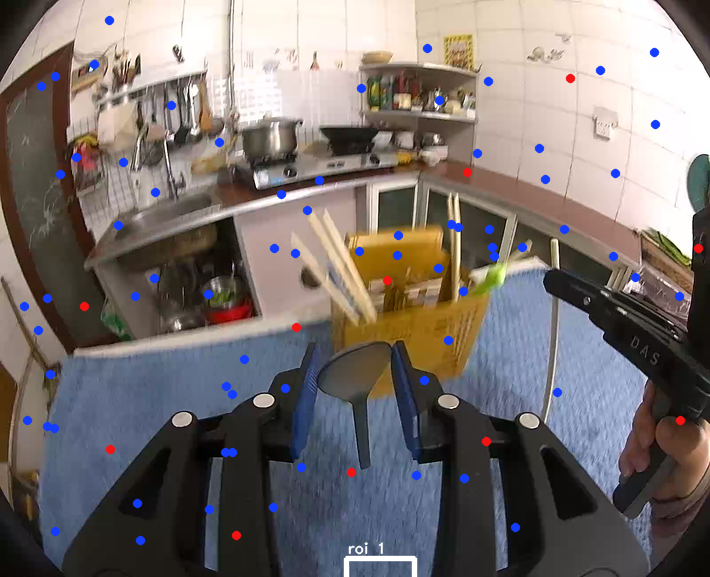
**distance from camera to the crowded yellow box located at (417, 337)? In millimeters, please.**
252 mm

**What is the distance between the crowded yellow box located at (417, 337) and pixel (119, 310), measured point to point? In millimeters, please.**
1063 mm

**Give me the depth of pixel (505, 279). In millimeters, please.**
498 mm

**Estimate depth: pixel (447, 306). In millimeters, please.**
239 mm

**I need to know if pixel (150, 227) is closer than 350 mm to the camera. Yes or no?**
no

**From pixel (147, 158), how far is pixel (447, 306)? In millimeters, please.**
1449 mm

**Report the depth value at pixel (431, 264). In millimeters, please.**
304 mm

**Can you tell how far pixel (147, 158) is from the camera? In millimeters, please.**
947 mm

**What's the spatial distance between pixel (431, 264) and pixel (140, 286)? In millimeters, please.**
1391 mm

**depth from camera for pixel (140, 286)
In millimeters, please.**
1066 mm

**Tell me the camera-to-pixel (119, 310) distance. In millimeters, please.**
742 mm

